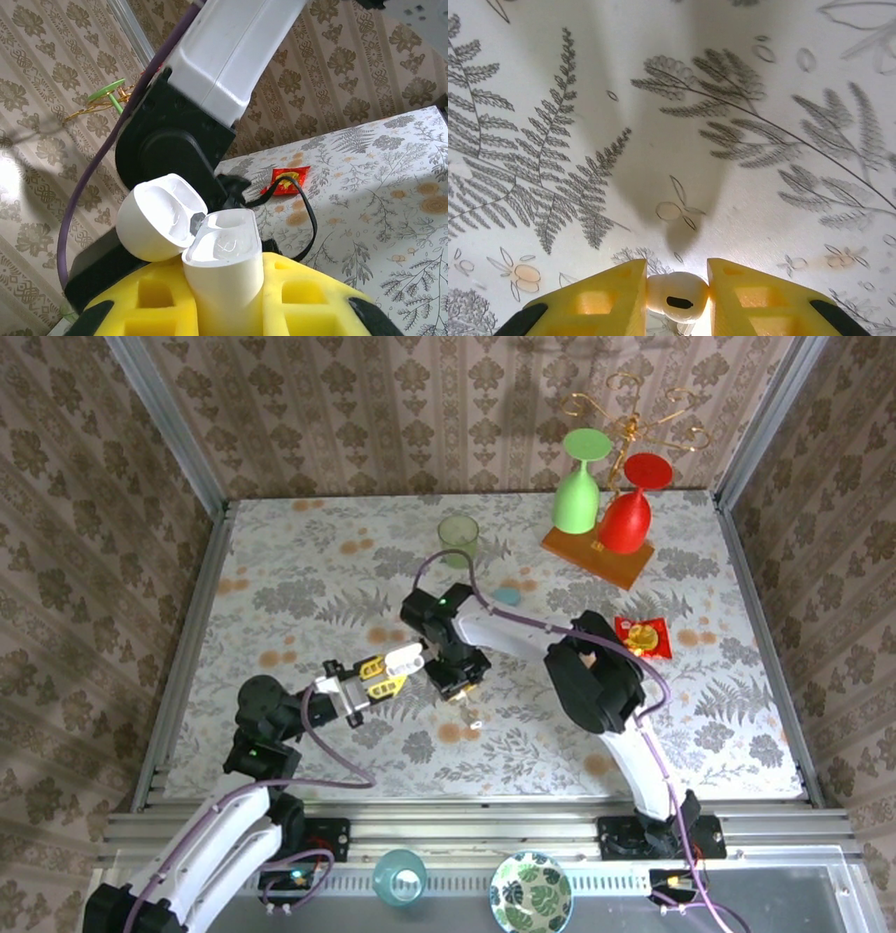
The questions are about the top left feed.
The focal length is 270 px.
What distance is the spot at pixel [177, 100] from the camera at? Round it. It's 6 inches away.
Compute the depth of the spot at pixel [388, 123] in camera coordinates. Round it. 25 inches, roughly.
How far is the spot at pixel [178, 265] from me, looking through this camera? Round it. Roughly 3 inches.
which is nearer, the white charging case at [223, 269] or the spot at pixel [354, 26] Looks like the white charging case at [223, 269].
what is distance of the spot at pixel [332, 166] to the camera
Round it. About 23 inches.
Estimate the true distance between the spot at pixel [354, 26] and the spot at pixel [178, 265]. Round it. Looks like 29 inches.
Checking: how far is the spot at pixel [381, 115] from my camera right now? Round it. Roughly 28 inches.
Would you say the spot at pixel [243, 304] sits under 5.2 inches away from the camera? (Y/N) Y
